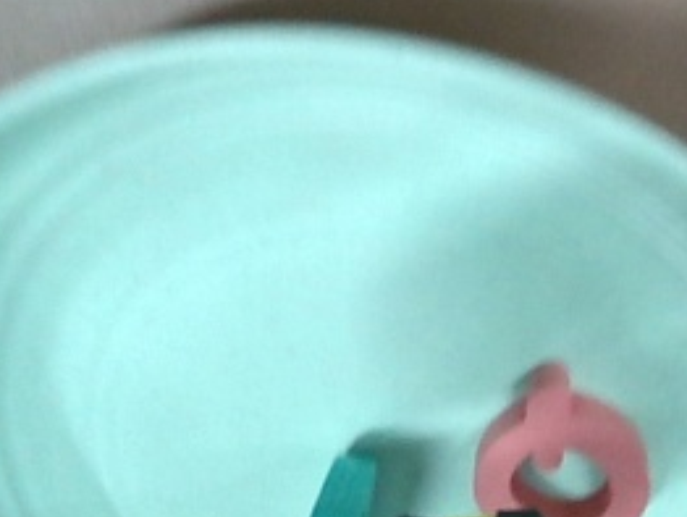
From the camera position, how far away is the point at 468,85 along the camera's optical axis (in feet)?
0.464

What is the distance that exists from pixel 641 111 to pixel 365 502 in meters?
0.088

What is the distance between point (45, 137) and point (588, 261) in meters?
0.090

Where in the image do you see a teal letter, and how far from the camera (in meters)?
[334, 515], 0.189 meters

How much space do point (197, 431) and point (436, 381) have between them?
0.167 ft

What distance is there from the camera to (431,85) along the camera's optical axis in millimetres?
149

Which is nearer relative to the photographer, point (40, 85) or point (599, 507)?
point (40, 85)

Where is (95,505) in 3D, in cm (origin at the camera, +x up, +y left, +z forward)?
(-5.1, 5.0, 22.6)

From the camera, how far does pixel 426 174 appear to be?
16.8 cm

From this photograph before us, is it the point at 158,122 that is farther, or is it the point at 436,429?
the point at 436,429

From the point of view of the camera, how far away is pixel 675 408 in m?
0.178

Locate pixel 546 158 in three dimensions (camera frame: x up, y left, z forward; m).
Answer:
(0.016, -0.032, 0.157)

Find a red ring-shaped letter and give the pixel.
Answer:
[562,460]

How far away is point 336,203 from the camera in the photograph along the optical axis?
0.176m

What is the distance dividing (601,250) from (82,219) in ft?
0.298

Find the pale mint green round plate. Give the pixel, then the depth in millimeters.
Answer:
(77, 331), 205 millimeters

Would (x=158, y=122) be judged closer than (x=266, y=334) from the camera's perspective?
Yes

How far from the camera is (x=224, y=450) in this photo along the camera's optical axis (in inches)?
8.30

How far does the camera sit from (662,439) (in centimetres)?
18.2

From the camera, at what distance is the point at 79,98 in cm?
16.1
